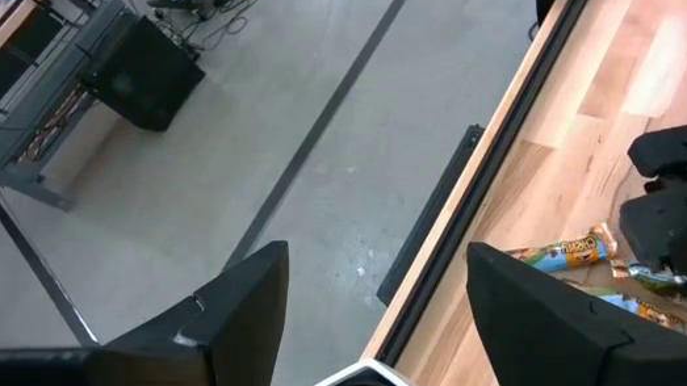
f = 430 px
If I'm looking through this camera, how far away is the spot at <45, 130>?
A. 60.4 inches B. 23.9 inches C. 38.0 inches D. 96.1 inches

D

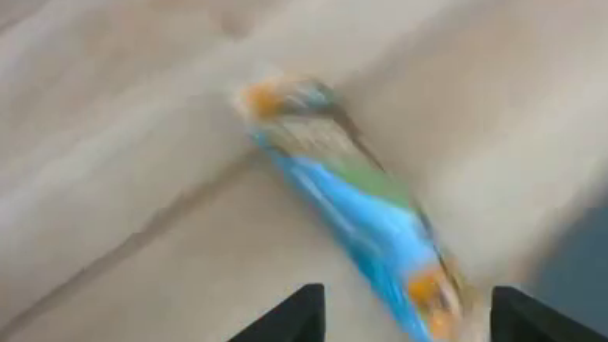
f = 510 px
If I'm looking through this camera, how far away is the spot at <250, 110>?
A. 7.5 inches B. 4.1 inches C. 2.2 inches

A

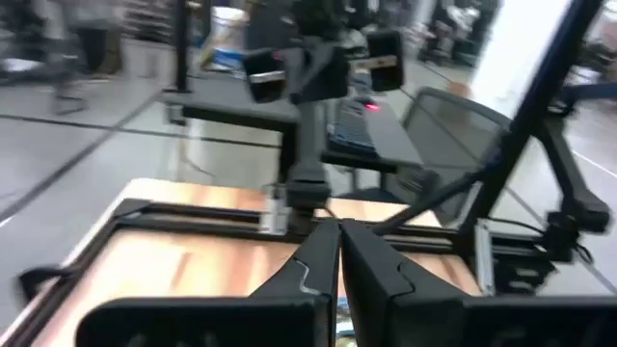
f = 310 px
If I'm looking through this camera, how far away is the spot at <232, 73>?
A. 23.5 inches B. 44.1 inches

B

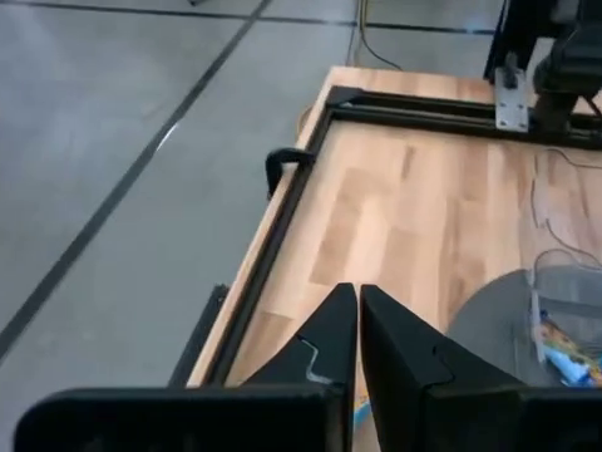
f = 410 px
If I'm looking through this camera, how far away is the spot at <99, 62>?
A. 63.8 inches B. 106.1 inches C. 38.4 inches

B

